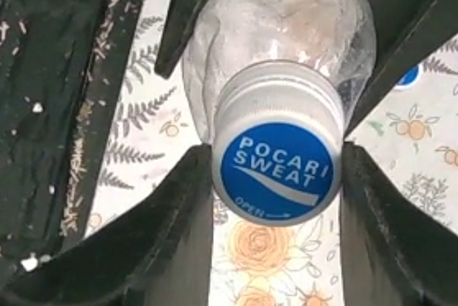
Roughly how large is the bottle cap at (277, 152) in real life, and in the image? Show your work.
Actual span ≈ 3.8 cm
Edges: (273, 225), (283, 60)
Span in pixels = √((283 − 273)² + (225 − 60)²) = 165 px
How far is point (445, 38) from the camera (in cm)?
19.1
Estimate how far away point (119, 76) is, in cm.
42.4
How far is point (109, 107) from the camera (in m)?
0.421
